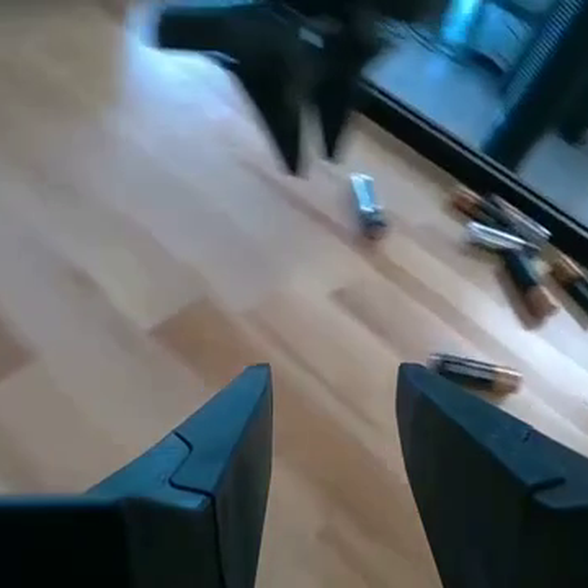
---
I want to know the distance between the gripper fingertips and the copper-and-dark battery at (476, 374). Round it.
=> 0.19 meters
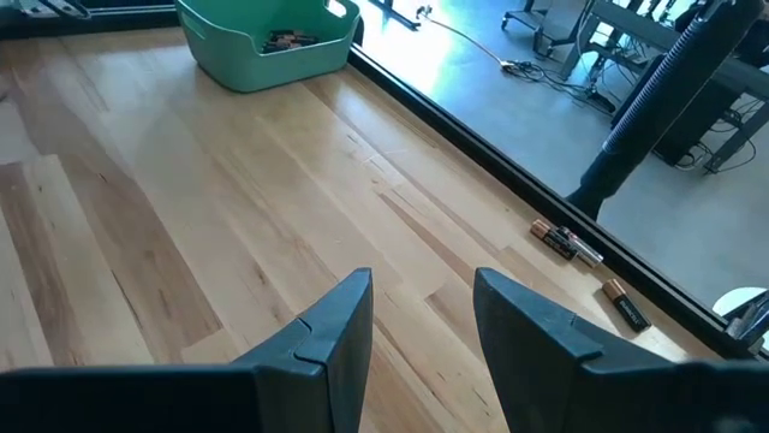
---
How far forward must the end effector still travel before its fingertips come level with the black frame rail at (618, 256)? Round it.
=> 0.24 meters
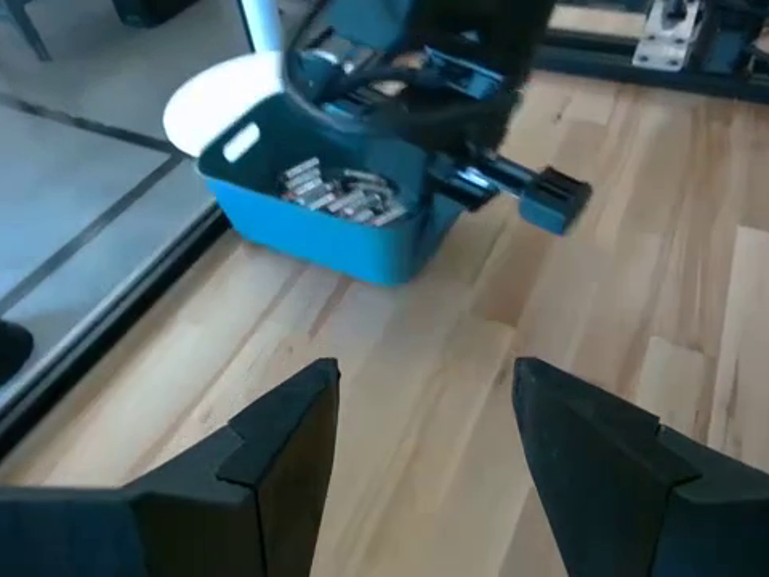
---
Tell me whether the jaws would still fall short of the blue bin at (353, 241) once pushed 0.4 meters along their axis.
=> Nope
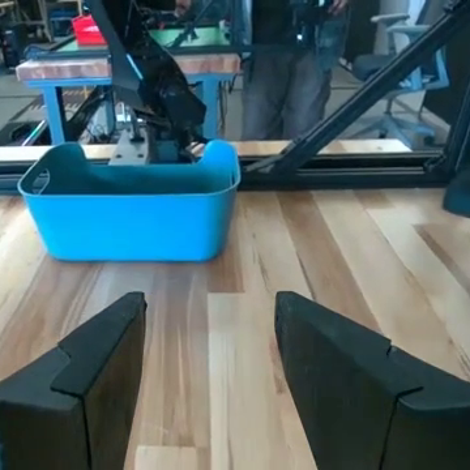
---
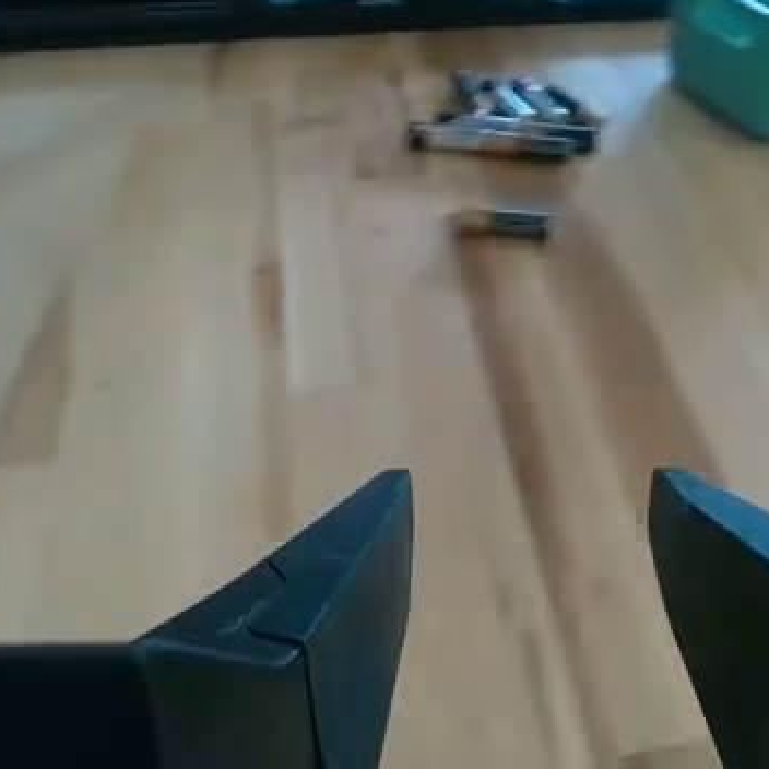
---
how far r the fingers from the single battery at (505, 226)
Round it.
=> 0.29 meters
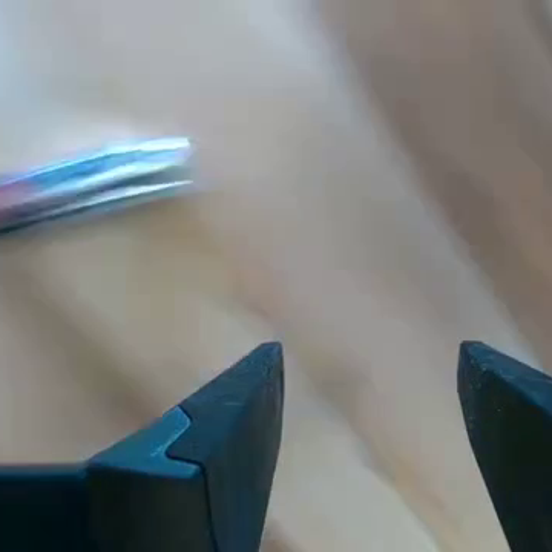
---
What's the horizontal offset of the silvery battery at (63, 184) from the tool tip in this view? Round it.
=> Left by 0.07 meters
